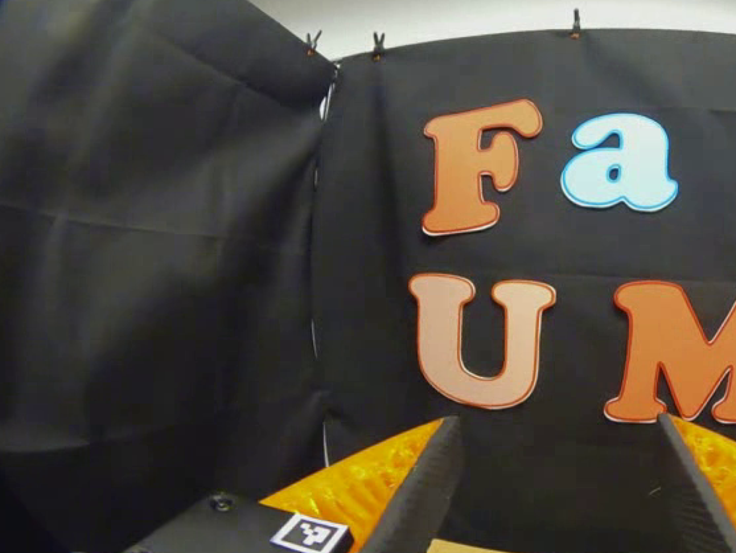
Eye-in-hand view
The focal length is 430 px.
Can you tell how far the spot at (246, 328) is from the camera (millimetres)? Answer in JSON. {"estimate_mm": 946}
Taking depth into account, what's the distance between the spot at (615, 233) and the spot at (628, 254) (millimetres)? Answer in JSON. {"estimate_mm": 52}
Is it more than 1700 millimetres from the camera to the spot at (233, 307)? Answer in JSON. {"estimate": false}
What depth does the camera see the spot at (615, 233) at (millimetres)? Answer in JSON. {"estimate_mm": 653}
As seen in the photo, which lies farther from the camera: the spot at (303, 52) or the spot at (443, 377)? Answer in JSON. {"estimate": "spot at (303, 52)"}
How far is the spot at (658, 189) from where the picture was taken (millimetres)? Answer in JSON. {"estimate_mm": 603}
